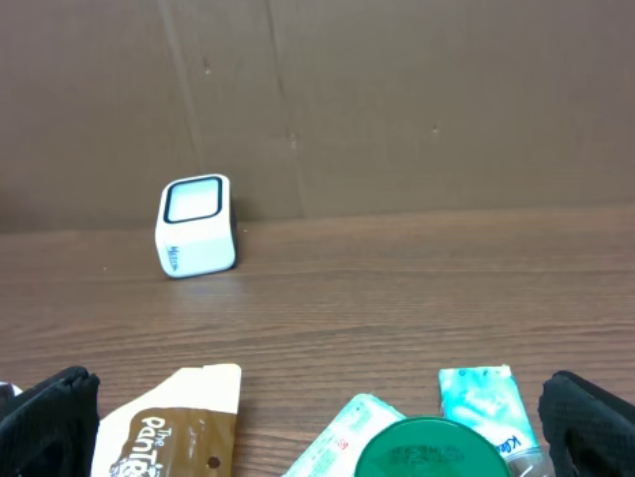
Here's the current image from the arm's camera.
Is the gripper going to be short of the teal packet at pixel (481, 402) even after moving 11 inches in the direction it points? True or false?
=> False
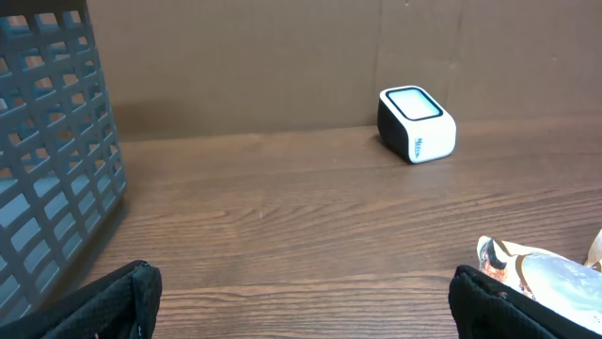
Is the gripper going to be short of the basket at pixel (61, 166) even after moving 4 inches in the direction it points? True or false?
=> True
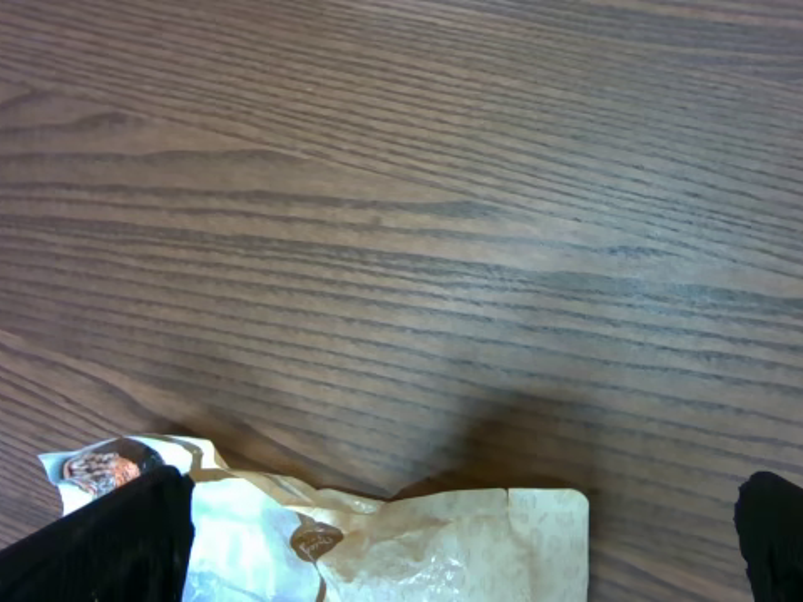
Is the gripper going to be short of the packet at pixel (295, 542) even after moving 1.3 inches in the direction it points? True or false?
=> True
